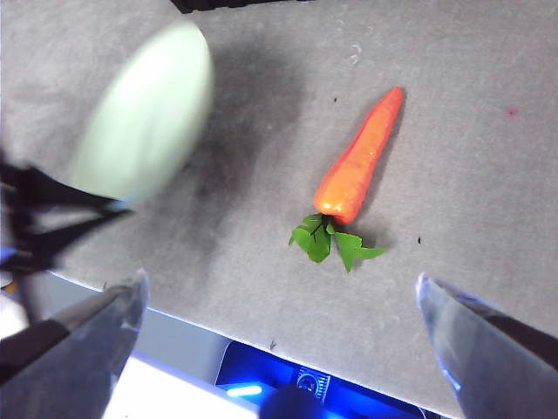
Compute the lateral displacement of the carrot located at column 340, row 195 from the center of the fingertips. Give it in centimeters.
Right: 4.8 centimeters.
How much approach distance remains between the fingertips and the carrot located at column 340, row 195? Give it in centimeters.
20.5 centimeters.
